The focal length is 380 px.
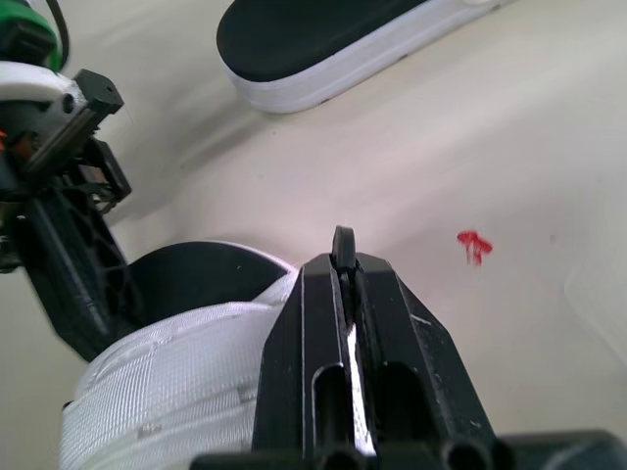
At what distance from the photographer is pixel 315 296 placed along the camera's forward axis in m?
0.07

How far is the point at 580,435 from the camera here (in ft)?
0.17

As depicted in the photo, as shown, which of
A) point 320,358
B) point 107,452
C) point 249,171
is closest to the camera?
point 320,358

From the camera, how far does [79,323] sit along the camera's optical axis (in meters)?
0.12

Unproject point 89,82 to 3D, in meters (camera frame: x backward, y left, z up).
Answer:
(-0.112, 0.068, 0.047)

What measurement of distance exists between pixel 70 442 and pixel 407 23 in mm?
197

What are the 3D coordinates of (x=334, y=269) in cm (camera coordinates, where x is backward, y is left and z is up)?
(-8.7, -0.4, -0.7)

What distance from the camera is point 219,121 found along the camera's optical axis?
0.20 m

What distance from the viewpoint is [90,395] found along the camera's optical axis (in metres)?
0.10

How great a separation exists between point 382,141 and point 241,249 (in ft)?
0.25

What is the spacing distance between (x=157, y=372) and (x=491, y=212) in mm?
118

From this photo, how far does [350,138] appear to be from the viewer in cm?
17.2

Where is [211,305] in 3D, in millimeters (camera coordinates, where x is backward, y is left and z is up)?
(-142, 40, -25)

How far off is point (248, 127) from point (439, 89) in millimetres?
93

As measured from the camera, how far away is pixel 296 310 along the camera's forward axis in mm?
74

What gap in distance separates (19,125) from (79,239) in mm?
42

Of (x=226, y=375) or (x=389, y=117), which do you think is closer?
(x=226, y=375)

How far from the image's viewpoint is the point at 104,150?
0.16 m

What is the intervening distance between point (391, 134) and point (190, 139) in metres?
0.11

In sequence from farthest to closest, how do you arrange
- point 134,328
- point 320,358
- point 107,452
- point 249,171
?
point 249,171
point 134,328
point 107,452
point 320,358

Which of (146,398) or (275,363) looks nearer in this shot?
(275,363)

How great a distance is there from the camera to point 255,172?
0.18 metres
